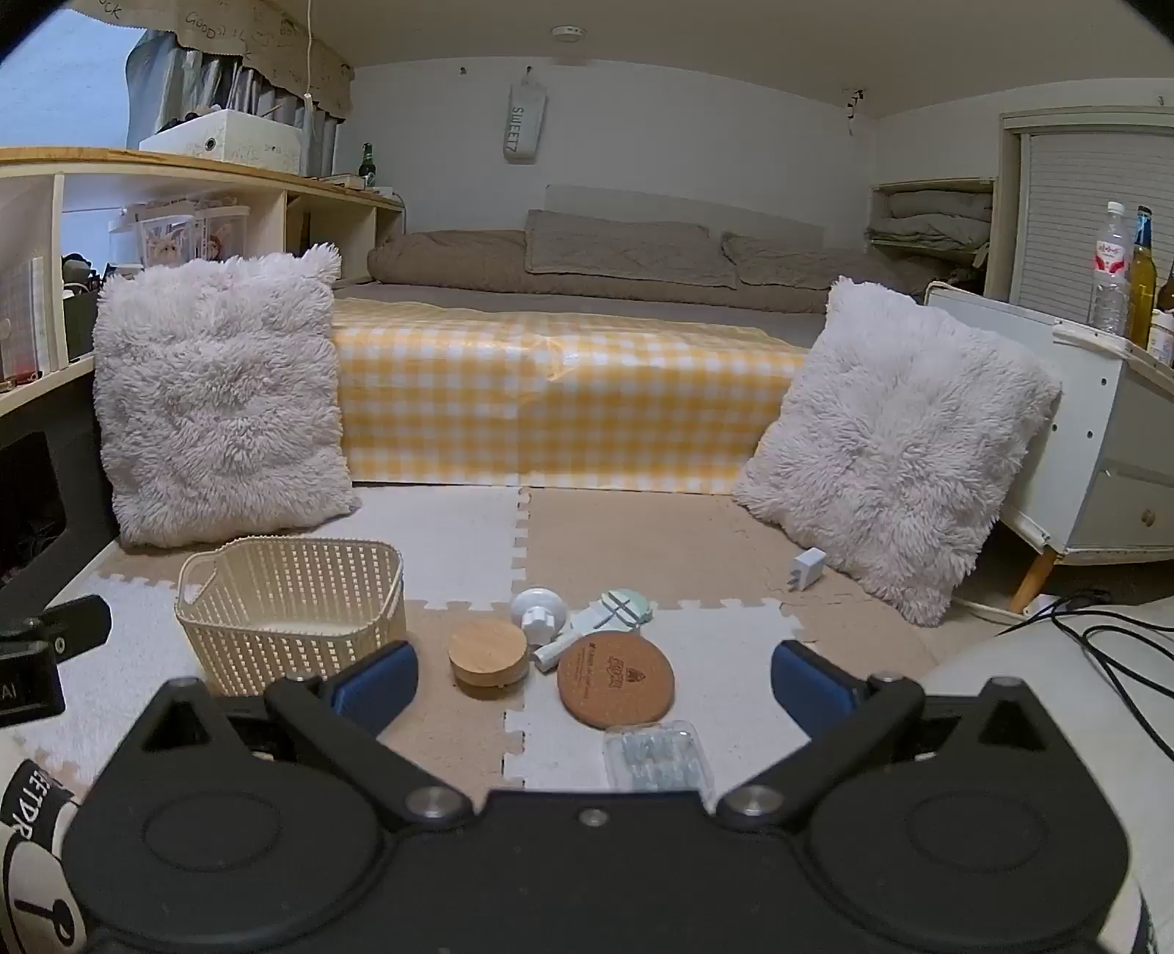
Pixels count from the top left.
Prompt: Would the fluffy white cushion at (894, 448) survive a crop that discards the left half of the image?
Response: yes

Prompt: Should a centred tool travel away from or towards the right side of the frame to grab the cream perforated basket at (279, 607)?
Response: away from

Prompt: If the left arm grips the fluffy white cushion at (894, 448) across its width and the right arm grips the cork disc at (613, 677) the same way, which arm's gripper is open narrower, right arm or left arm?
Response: right arm

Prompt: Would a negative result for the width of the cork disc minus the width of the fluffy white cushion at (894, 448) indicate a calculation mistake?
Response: no

